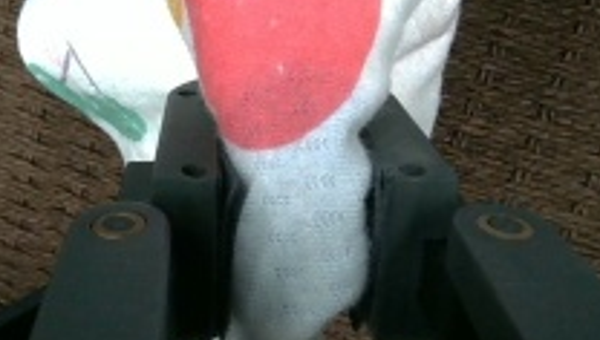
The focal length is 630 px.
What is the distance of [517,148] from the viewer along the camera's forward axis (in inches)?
10.22

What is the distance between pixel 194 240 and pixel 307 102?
0.076ft

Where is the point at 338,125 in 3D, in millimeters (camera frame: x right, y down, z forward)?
(5, -6, 81)

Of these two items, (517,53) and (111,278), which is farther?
(517,53)

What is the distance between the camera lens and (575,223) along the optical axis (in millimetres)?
265

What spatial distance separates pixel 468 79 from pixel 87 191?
176 mm

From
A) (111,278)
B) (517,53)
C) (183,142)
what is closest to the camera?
(111,278)

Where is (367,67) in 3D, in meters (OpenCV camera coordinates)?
(0.008, -0.013, 0.081)

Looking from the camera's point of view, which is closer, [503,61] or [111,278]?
[111,278]

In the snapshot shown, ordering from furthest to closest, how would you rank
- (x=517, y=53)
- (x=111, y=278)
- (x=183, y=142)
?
(x=517, y=53), (x=183, y=142), (x=111, y=278)

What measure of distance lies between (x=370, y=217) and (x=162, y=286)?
0.03m

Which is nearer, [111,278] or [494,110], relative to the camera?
[111,278]

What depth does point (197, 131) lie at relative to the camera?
9.1 cm

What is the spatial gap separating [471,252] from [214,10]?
0.04 meters

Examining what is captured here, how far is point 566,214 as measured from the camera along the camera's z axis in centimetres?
26.4

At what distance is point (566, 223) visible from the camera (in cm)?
26.5

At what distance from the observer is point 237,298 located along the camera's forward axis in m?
0.09

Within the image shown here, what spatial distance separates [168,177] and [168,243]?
11 millimetres

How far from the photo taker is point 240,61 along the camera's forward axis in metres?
0.08

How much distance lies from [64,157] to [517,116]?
19.7cm

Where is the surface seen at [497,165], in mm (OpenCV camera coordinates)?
(78, -2, 262)

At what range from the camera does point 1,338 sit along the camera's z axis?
0.219 feet

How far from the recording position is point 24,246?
29.9cm
